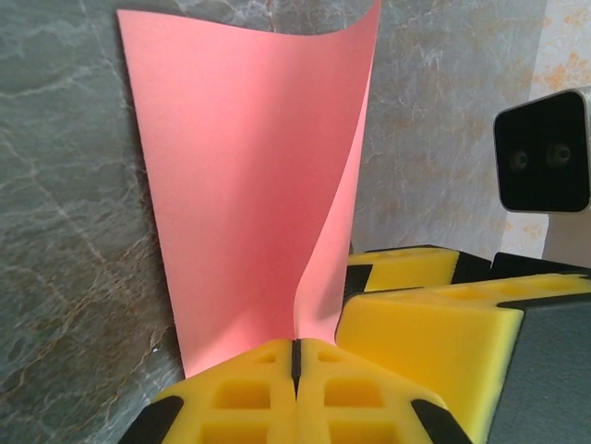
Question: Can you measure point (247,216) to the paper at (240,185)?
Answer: Around 0.9 cm.

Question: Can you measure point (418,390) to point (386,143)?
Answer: Around 12.4 cm.

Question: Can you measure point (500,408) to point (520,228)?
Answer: Around 54.5 cm.

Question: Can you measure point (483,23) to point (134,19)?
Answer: Around 26.1 cm.

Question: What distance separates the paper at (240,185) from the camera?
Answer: 9.9 cm from the camera.

